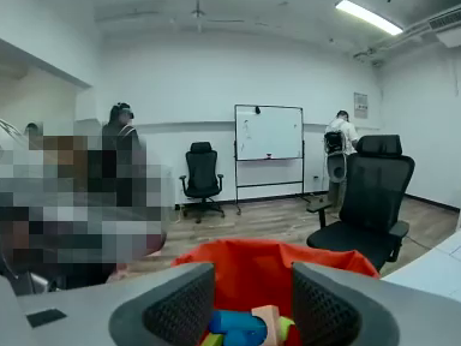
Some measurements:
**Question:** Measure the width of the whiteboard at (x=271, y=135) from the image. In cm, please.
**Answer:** Close to 116.5 cm.

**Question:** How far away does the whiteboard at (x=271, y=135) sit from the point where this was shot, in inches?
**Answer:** Approximately 119.0 in.

